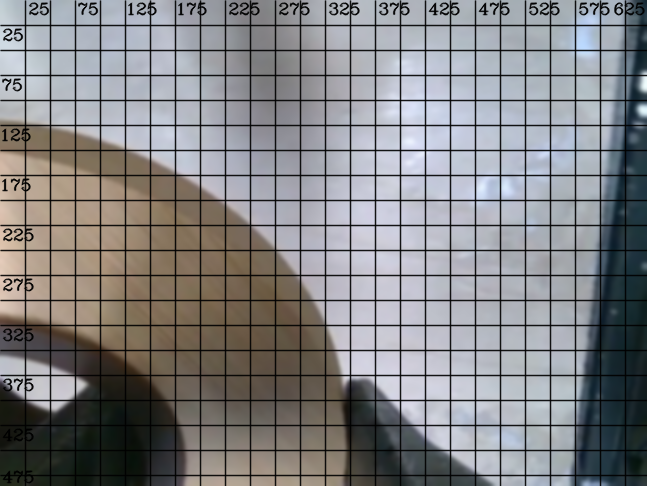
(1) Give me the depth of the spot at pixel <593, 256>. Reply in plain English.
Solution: Estimated at 25.1 cm.
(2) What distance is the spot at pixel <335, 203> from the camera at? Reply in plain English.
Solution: The spot at pixel <335, 203> sits about 25.2 cm away.
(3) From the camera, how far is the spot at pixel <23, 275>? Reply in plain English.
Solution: About 11.0 cm.
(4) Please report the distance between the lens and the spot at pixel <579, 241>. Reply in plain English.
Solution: 24.8 cm, roughly.
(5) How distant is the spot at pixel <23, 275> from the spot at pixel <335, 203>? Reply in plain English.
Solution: It comes to 15.2 cm.
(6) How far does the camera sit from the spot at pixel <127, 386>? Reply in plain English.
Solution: Close to 12.2 cm.
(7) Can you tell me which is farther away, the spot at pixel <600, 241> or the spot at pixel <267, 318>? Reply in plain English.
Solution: The farther one is the spot at pixel <600, 241>.
